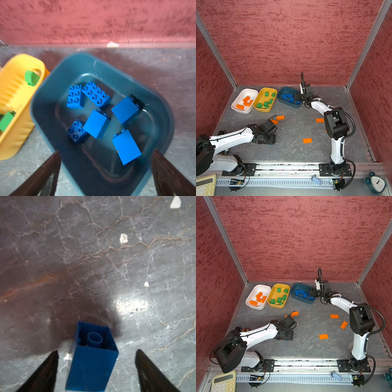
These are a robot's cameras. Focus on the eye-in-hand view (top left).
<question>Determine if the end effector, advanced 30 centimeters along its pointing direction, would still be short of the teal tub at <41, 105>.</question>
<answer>Nope</answer>
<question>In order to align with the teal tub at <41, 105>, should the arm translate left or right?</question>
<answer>Confirmed: left.</answer>
